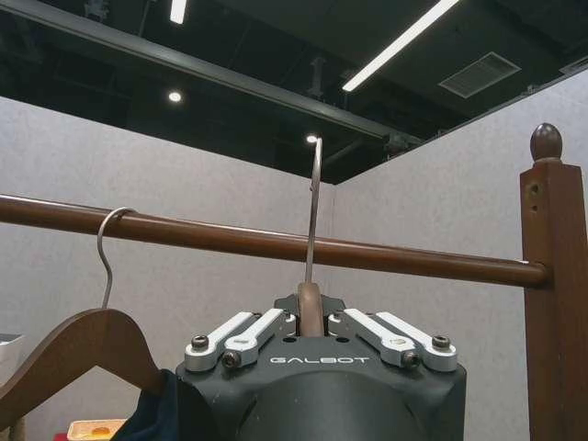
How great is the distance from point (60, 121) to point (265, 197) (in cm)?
123.3

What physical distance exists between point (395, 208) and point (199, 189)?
1.154 metres

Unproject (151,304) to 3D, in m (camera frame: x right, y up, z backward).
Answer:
(-0.773, -0.453, -1.990)

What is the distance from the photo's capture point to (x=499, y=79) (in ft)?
12.109

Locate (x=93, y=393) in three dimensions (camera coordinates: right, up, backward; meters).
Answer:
(-1.002, -0.868, -1.811)

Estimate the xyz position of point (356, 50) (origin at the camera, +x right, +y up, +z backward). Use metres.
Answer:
(0.646, 1.676, -3.489)

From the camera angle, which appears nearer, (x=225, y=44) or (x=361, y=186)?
(x=361, y=186)

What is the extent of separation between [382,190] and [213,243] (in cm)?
188.5

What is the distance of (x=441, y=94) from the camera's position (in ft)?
13.344

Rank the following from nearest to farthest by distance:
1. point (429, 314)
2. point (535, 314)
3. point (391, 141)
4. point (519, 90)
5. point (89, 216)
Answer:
point (89, 216)
point (535, 314)
point (429, 314)
point (519, 90)
point (391, 141)

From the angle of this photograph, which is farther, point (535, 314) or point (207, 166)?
point (207, 166)

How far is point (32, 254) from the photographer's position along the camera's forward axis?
1.798 metres

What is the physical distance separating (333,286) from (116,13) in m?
3.504

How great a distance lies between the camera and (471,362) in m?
1.313

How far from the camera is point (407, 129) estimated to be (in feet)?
16.883

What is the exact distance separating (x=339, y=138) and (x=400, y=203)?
4.018 m

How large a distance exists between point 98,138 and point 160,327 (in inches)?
44.23

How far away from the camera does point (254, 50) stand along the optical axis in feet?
13.750

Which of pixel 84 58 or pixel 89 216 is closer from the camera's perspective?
pixel 89 216

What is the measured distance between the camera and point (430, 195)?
1690mm

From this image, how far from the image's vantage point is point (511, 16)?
294.9 centimetres

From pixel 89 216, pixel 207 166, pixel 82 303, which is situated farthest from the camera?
pixel 207 166

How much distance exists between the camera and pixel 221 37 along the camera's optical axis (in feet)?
13.131
